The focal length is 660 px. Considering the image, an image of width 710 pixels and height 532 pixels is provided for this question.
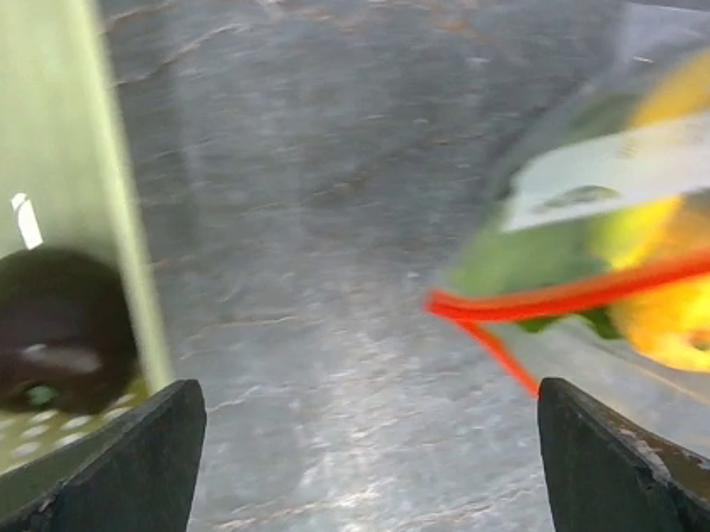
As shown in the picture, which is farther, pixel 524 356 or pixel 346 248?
pixel 524 356

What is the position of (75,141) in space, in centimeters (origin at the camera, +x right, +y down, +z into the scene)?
(-11.1, -4.9, 27.0)

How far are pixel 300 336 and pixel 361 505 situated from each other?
0.089 metres

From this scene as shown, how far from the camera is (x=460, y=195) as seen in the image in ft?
1.025

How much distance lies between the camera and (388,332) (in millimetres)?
309

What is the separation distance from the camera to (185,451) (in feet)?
0.436

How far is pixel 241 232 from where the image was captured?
289 mm

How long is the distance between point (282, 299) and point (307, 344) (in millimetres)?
24

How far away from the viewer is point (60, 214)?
0.271 metres

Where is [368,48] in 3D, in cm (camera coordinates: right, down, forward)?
(0.6, -9.5, 29.6)

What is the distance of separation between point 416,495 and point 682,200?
0.193 metres

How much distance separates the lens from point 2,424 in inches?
10.02

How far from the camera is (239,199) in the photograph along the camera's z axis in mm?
288

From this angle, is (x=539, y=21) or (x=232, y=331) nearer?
(x=232, y=331)

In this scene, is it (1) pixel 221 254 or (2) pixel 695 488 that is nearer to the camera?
(2) pixel 695 488

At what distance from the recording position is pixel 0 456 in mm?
225

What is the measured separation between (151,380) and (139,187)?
8.6 cm
